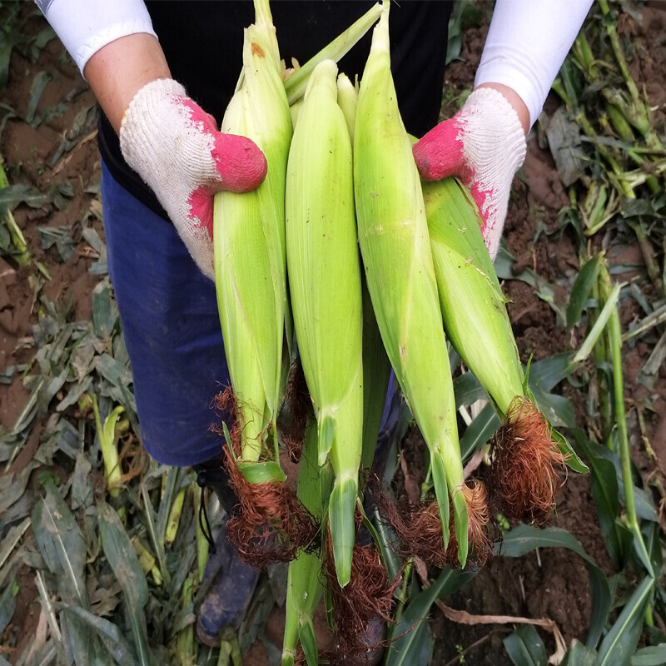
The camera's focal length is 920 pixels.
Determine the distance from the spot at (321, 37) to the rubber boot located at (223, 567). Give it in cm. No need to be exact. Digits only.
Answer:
74
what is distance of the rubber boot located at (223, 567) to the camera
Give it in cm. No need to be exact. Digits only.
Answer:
126
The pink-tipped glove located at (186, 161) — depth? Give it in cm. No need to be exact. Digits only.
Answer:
70
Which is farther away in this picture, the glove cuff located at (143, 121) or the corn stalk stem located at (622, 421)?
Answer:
corn stalk stem
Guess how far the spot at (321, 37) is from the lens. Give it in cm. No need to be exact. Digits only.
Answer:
81
